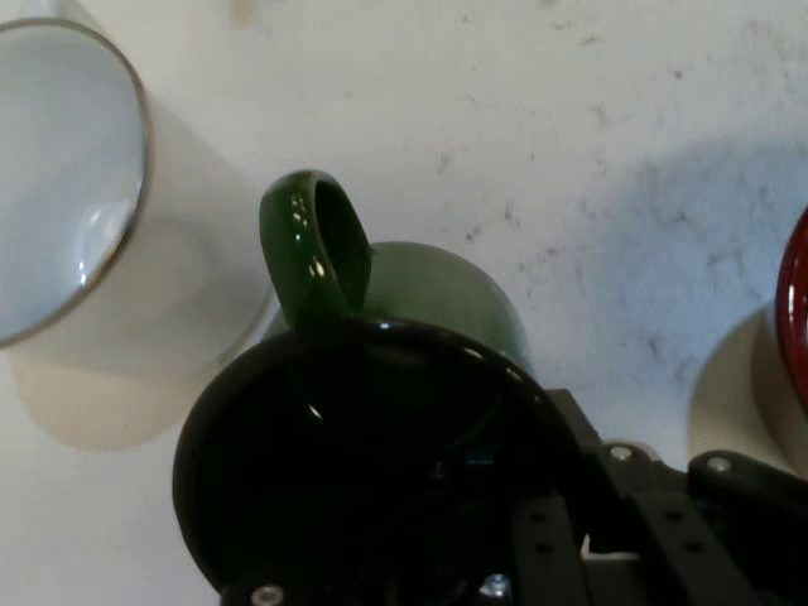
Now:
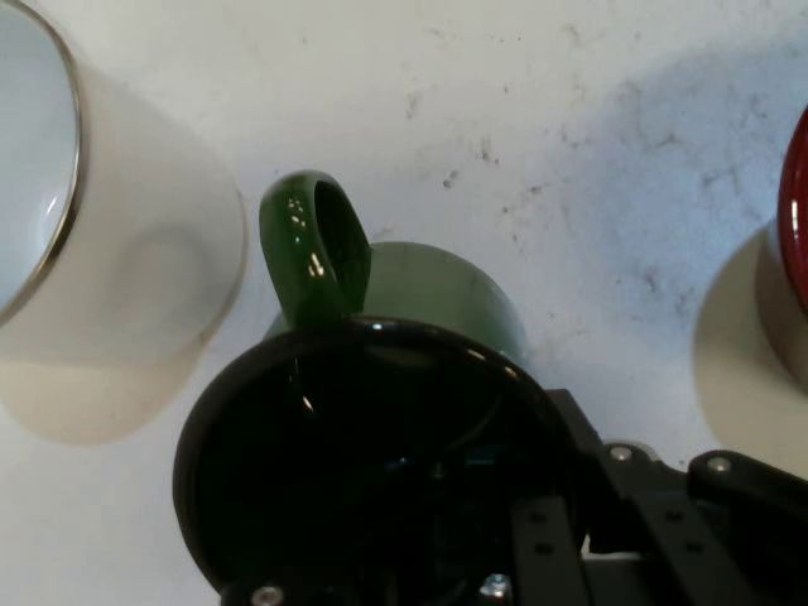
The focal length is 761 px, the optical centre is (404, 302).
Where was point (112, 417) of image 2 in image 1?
[127, 427]
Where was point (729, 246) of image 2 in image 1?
[729, 323]
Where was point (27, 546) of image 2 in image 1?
[28, 544]
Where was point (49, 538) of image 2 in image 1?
[51, 539]
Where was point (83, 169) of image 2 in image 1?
[145, 192]
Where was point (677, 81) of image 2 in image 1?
[692, 166]
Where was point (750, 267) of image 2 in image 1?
[747, 343]
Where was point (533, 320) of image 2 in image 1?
[539, 373]
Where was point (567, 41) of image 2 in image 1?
[593, 119]
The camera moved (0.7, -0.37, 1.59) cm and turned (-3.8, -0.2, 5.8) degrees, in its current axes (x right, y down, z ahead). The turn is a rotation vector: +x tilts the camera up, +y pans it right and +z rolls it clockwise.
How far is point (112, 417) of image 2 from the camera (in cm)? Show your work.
In image 1: (127, 427)
Lens distortion: small
Corrected for the turn = (127, 427) rotated by (3.8, 0.2, -5.8) degrees = (144, 402)
Parallax in x = 144 - 112 = 32 px
Pixels from centre = 144 - 404 = -260 px
Depth = (focal length × move right - pixels from centre × move ahead) / parallax = (761 × 0.7 - (-260) × 1.59) / 32 = (532.7 - (-413.4)) / 32 = 946.1 / 32 = 29.6 cm
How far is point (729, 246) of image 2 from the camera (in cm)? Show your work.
In image 1: (729, 323)
Lens distortion: small
Corrected for the turn = (729, 323) rotated by (3.8, 0.2, -5.8) degrees = (731, 239)
Parallax in y = 239 - 246 = -7 px, too small to triangulate
Depth ≈ 24.5 cm
